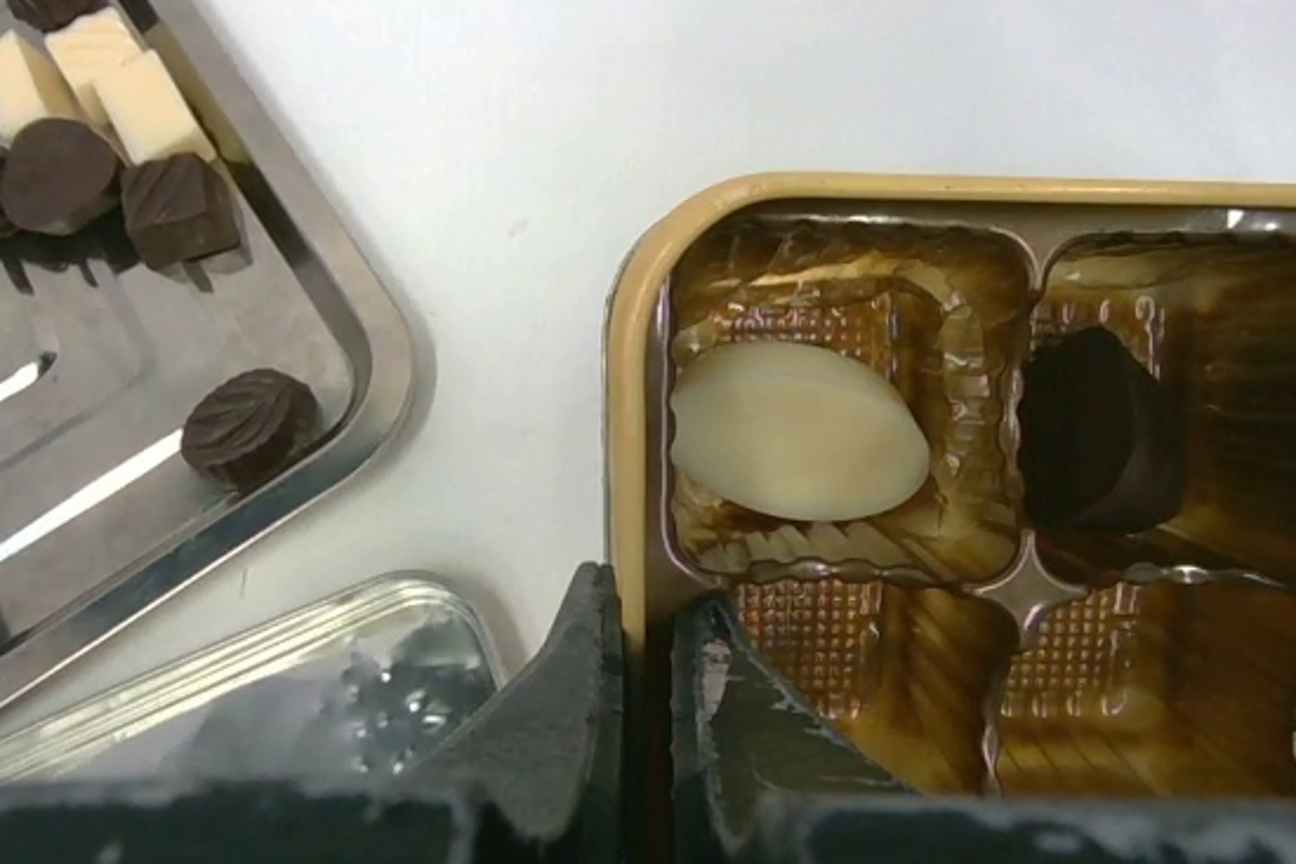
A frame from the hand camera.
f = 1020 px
From this photo, how wide is the chocolate located at (253,422) in m? A rough figure will do. Answer in JSON.
Answer: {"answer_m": 0.03}
